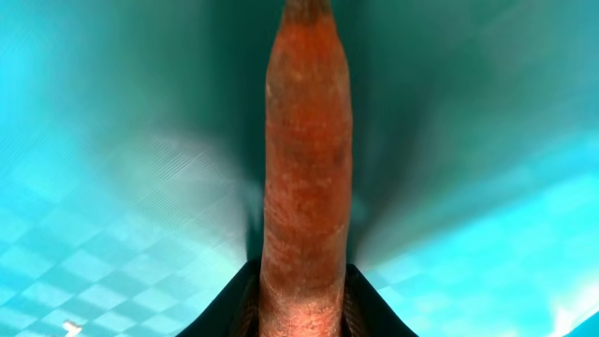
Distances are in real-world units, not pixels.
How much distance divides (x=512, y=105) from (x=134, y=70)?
0.08 metres

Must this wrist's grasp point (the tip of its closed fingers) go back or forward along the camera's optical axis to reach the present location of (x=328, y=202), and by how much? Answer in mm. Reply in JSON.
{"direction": "back", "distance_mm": 29}

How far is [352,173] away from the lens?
76mm

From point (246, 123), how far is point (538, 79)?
0.06 meters

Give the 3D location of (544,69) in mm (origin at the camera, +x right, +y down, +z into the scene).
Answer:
(50, -20, 61)

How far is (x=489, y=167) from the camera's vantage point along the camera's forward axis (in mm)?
75

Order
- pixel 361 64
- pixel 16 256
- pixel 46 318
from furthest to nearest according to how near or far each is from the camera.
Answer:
pixel 46 318, pixel 16 256, pixel 361 64

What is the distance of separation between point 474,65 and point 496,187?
35mm

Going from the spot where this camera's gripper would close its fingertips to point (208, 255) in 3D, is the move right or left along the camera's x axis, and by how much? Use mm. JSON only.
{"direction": "left", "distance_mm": 27}

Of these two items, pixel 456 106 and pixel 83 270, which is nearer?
pixel 456 106

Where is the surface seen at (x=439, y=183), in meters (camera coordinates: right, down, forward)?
(0.036, 0.003, 0.078)

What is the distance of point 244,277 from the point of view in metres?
0.08

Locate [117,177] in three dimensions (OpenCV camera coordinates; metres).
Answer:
(-0.046, 0.002, 0.076)

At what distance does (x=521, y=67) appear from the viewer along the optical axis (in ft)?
0.20

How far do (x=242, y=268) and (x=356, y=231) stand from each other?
3.4 centimetres

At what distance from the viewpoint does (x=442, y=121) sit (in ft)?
0.22

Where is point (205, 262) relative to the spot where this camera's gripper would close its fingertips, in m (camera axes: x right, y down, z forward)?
(-0.029, -0.004, 0.001)

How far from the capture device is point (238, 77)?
0.06m

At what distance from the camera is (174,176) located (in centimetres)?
7.6

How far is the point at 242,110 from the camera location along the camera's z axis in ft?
0.22

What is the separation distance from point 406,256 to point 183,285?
0.07 metres

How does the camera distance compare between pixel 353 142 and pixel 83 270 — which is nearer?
pixel 353 142

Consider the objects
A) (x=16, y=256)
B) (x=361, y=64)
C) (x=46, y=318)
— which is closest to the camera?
(x=361, y=64)

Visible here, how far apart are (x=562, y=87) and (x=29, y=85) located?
0.365ft

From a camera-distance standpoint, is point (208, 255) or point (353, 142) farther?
point (208, 255)

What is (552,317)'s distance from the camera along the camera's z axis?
0.12 metres

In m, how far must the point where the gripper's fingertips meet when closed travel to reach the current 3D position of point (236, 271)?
0.02
